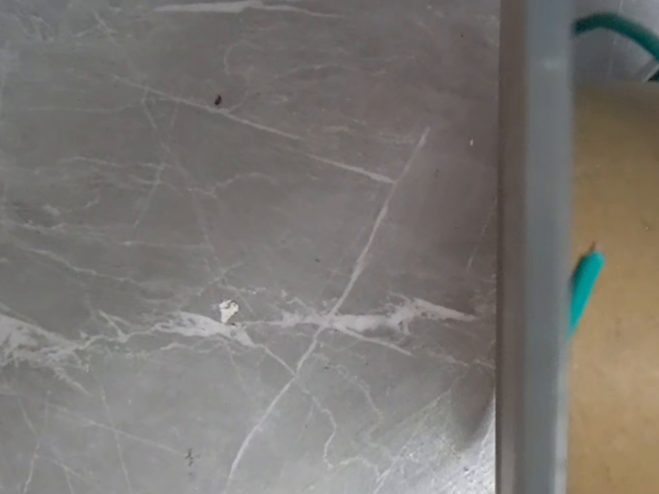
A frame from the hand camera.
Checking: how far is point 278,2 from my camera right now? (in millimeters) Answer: 243
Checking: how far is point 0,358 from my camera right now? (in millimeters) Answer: 264
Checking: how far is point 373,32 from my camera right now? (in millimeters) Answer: 238
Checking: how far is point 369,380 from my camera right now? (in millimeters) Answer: 245
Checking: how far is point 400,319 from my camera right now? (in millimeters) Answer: 242
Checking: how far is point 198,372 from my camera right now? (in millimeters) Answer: 254
